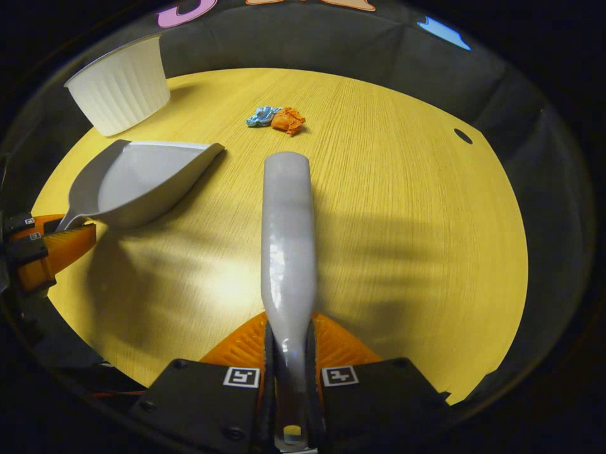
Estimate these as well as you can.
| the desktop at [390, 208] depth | 7 inches. |
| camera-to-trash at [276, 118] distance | 8 inches. |
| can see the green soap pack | No. |
